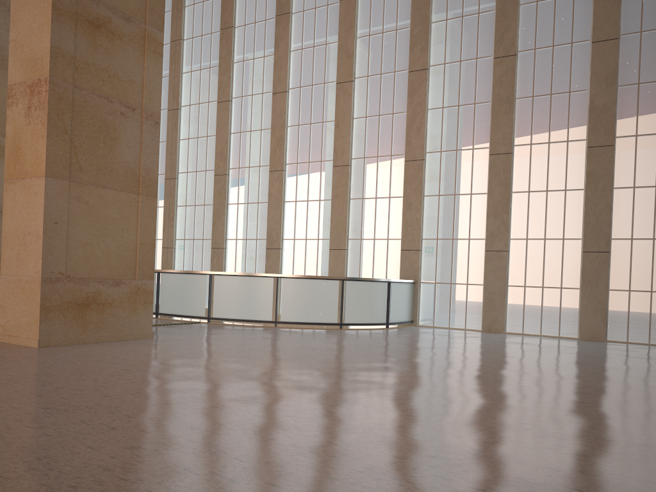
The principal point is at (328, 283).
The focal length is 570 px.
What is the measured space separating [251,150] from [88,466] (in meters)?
23.0

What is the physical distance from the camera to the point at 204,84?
2788 cm

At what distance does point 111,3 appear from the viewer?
12877 mm

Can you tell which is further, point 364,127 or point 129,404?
point 364,127

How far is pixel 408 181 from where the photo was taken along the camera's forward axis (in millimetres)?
22194

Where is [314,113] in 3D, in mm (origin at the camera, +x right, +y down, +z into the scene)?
(-598, -7359, 24620)

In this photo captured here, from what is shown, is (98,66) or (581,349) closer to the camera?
(98,66)

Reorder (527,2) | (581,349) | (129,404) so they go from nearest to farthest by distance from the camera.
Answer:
(129,404)
(581,349)
(527,2)

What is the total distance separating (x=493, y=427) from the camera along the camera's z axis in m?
6.60

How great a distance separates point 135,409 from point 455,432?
148 inches

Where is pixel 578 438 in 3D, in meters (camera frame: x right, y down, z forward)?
(2.77, 1.72, 6.27)

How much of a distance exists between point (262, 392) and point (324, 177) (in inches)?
683

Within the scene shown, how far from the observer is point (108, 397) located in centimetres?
733

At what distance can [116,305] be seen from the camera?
13.3 meters

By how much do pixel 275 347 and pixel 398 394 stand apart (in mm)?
5505

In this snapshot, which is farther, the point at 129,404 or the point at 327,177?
the point at 327,177

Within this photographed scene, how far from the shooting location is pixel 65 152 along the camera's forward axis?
12.0m

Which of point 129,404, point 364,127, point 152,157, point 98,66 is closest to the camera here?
point 129,404

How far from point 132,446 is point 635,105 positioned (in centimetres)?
1909

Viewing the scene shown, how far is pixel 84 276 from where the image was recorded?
1256 cm

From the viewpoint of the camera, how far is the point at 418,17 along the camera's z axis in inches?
870

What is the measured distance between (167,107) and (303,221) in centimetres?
1054

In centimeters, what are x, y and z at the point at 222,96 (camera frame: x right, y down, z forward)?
(-503, -892, 2707)
